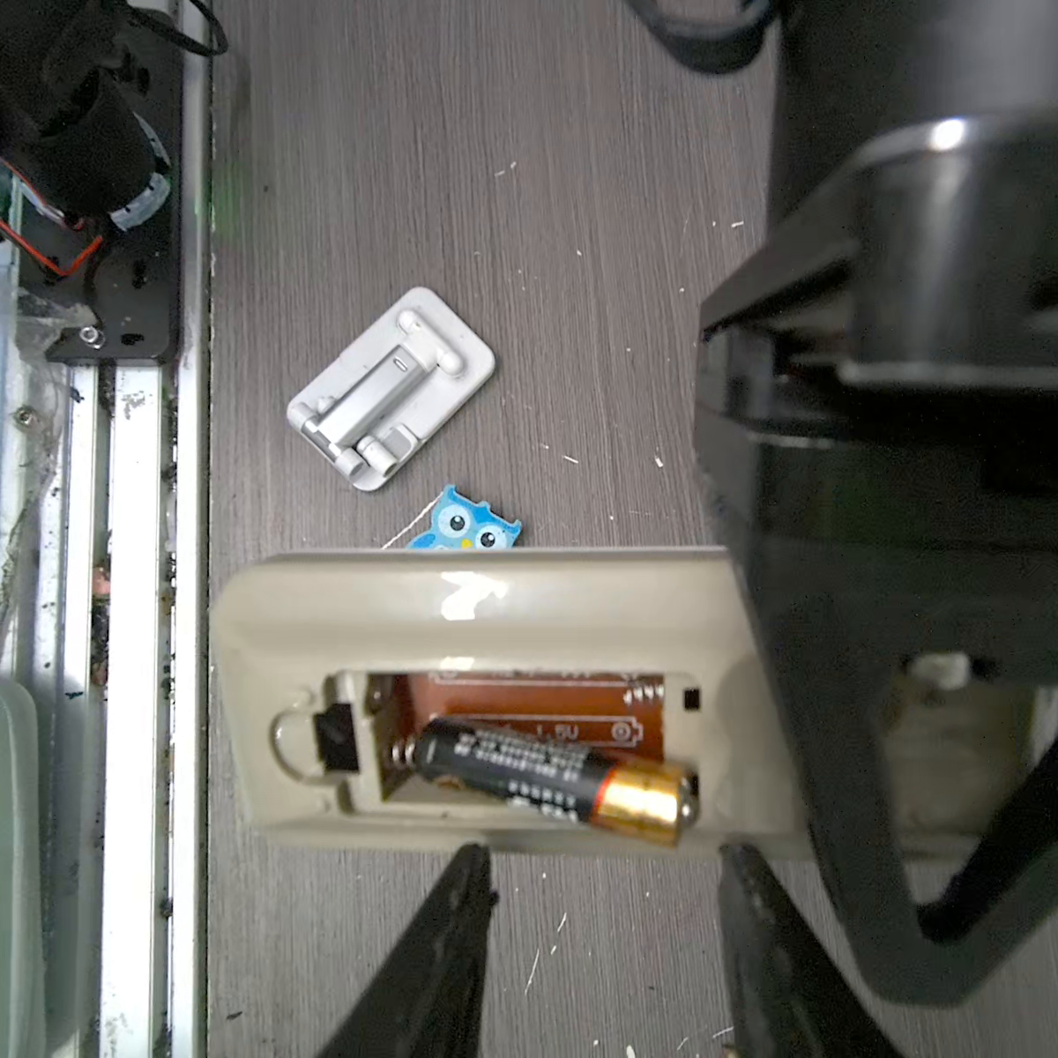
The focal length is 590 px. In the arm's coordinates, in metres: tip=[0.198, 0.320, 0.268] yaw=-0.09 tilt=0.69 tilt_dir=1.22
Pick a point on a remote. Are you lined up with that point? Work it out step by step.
Remote: pixel (500, 595)
Spot straight below the gripper: (604, 873)
Error right in the image ≈ -0.018 m
Error up in the image ≈ 0.040 m
Image right, in the arm's axes = (cos(yaw), sin(yaw)) = (cos(-0.09), sin(-0.09)) = (0.996, -0.090)
Image up, in the arm's axes = (-sin(yaw), cos(yaw)) = (0.090, 0.996)
Move = error right · image right + error up · image up = -0.018 · (0.996, -0.090) + 0.040 · (0.090, 0.996) = (-0.014, 0.041) m
Target = tip + move = (0.198, 0.320) + (-0.014, 0.041) = (0.184, 0.361) m
Length of the move = √((-0.014)² + 0.041²) = 0.043 m
Lined up (within 0.02 m)? 0.043 ≥ 0.02, so no
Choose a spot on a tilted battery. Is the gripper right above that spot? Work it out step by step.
Tilted battery: pixel (554, 770)
Spot straight below the gripper: (604, 873)
Error right in the image ≈ -0.008 m
Error up in the image ≈ 0.015 m
Image right, in the arm's axes = (cos(yaw), sin(yaw)) = (cos(-0.09), sin(-0.09)) = (0.996, -0.090)
Image up, in the arm's axes = (-sin(yaw), cos(yaw)) = (0.090, 0.996)
Move = error right · image right + error up · image up = -0.008 · (0.996, -0.090) + 0.015 · (0.090, 0.996) = (-0.007, 0.016) m
Target = tip + move = (0.198, 0.320) + (-0.007, 0.016) = (0.191, 0.336) m
Length of the move = √((-0.007)² + 0.016²) = 0.017 m
Lined up (within 0.02 m)? 0.017 < 0.02, so yes
